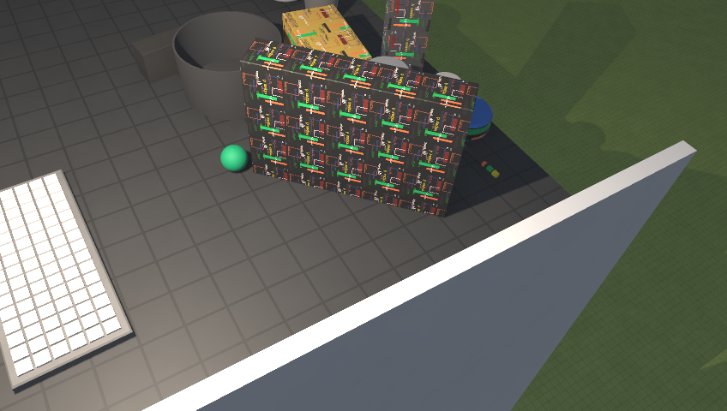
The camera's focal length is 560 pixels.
distance from the pencil at (481, 161) to the box at (355, 125): 25.2 centimeters
the keyboard at (51, 284) depth: 68.2 centimeters
distance from the pot at (219, 53) to pixel (30, 181): 38.0 centimeters
